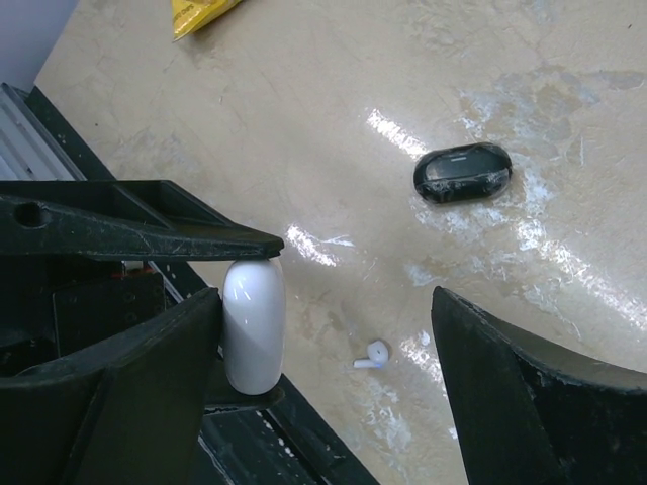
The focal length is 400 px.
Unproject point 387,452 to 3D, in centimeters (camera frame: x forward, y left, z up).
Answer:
(30.1, -4.3, -15.5)

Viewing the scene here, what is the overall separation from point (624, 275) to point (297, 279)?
236 millimetres

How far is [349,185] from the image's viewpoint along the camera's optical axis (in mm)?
333

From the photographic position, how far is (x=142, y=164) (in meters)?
0.430

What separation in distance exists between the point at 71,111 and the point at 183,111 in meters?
0.184

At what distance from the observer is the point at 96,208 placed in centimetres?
16.1

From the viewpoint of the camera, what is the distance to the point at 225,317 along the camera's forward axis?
0.476 feet

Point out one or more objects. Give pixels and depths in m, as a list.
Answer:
- white earbud (372,355): 0.301 m

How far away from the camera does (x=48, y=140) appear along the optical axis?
502 mm

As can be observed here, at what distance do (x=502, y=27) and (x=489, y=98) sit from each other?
0.055 meters

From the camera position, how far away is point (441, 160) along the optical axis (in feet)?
0.923

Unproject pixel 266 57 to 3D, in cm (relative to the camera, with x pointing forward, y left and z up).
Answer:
(37.7, 6.2, 18.3)

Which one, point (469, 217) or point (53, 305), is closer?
point (53, 305)

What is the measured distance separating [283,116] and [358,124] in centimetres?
7.5

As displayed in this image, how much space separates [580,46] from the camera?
0.897ft

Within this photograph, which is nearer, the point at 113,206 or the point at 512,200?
the point at 113,206

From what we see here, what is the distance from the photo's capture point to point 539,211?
27.5cm

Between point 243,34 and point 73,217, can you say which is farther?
point 243,34
